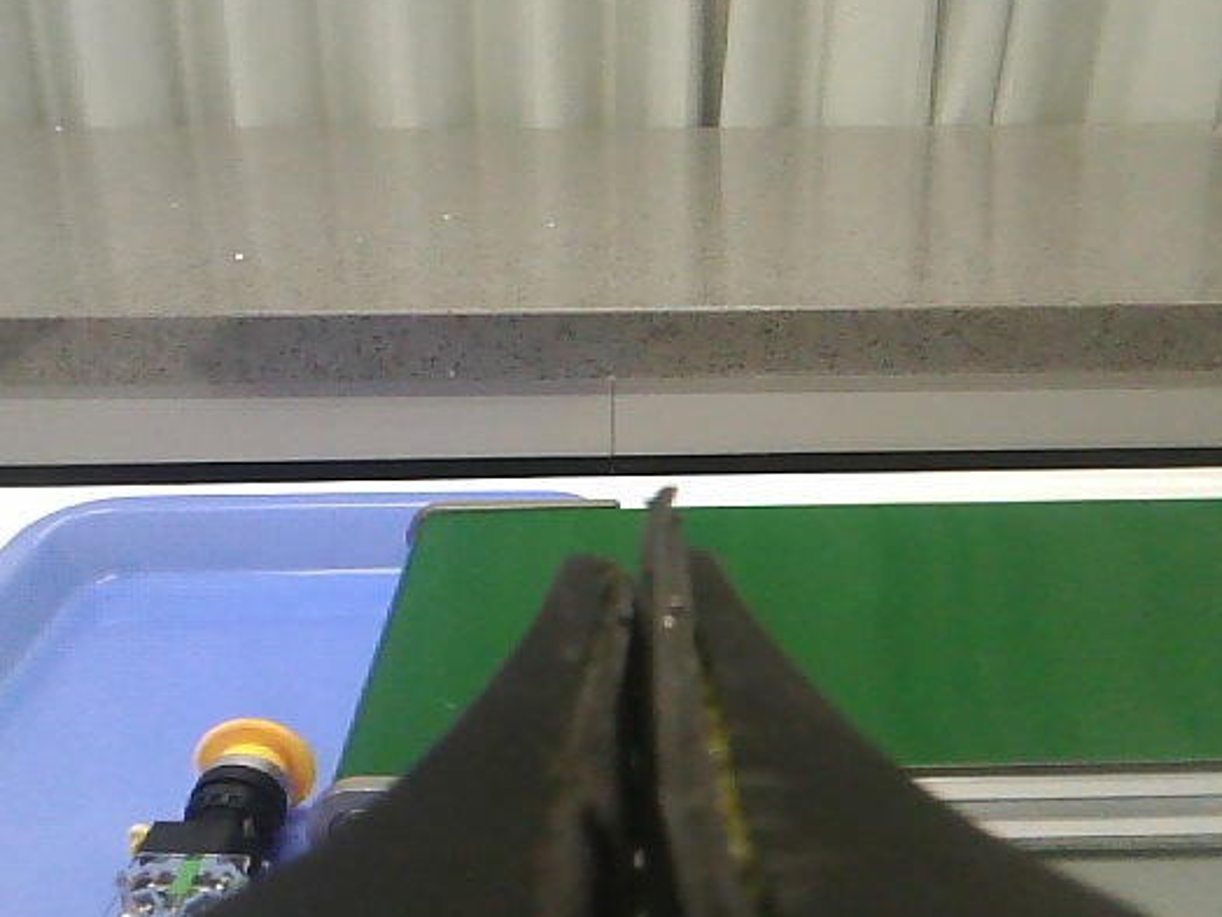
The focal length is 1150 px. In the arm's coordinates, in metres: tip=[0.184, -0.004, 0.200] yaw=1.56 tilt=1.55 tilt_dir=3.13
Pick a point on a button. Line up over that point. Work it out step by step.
Button: pixel (213, 820)
Going straight down, the gripper lands: below the picture
Offset right in the picture ≈ -0.117 m
Offset up in the picture ≈ 0.172 m
Picture right, in the arm's axes = (cos(yaw), sin(yaw)) = (cos(1.56), sin(1.56)) = (0.011, 1.000)
Picture up, in the arm's axes = (-sin(yaw), cos(yaw)) = (-1.000, 0.011)
Move = offset right × picture right + offset up × picture up = -0.117 × (0.011, 1.000) + 0.172 × (-1.000, 0.011) = (-0.173, -0.115) m
New position = tip + move = (0.184, -0.004) + (-0.173, -0.115) = (0.011, -0.119) m
Distance to move = √((-0.173)² + (-0.115)²) = 0.208 m
Already lined up (within 0.02 m)? 0.208 ≥ 0.02, so no
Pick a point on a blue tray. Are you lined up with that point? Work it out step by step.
Blue tray: pixel (29, 670)
Going straight down, the gripper lands: below the picture
Offset right in the picture ≈ -0.220 m
Offset up in the picture ≈ 0.271 m
Picture right, in the arm's axes = (cos(yaw), sin(yaw)) = (cos(1.56), sin(1.56)) = (0.011, 1.000)
Picture up, in the arm's axes = (-sin(yaw), cos(yaw)) = (-1.000, 0.011)
Move = offset right × picture right + offset up × picture up = -0.220 × (0.011, 1.000) + 0.271 × (-1.000, 0.011) = (-0.273, -0.217) m
New position = tip + move = (0.184, -0.004) + (-0.273, -0.217) = (-0.089, -0.221) m
Distance to move = √((-0.273)² + (-0.217)²) = 0.349 m
Lined up (within 0.02 m)? 0.349 ≥ 0.02, so no
